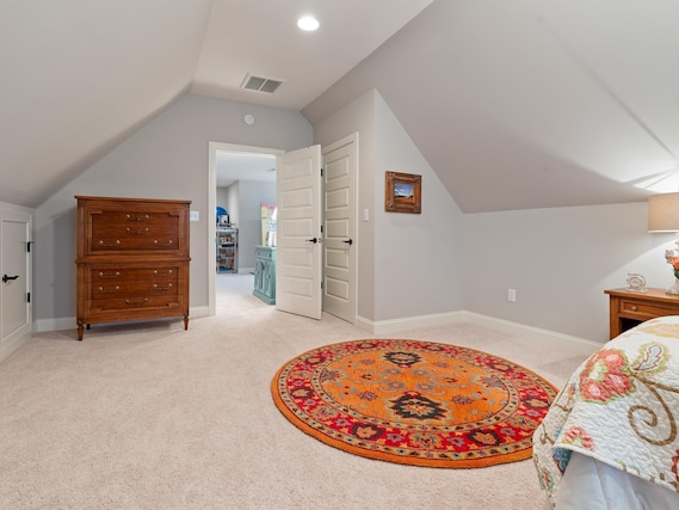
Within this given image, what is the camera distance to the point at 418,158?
12.9 feet

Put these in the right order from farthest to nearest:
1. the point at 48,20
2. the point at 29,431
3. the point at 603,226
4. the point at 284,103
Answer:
1. the point at 284,103
2. the point at 603,226
3. the point at 29,431
4. the point at 48,20

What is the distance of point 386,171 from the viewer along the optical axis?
373 cm

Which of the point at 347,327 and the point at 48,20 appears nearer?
the point at 48,20

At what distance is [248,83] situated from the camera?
385 cm

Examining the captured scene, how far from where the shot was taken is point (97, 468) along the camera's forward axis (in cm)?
149

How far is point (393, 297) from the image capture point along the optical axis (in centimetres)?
378

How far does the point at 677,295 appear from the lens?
7.84 ft

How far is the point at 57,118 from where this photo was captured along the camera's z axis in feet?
6.88

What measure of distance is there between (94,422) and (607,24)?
3.41 m

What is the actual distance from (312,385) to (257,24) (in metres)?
2.64

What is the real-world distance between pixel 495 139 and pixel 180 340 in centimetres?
328

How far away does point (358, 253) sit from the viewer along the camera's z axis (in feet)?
12.9

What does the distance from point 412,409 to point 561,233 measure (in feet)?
7.44

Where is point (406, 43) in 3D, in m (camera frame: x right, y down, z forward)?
(0.54, -1.70, 3.00)

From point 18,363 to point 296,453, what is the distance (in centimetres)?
236

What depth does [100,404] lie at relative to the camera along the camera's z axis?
2054 mm

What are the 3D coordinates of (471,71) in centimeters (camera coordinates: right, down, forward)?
(101, -140, 286)

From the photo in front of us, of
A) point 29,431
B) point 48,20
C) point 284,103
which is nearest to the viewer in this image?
point 48,20

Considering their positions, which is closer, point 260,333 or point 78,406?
point 78,406

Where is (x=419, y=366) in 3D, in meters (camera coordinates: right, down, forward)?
(0.59, 0.82, 2.75)

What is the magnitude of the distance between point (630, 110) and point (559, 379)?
177 cm

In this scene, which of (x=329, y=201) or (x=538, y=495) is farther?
(x=329, y=201)
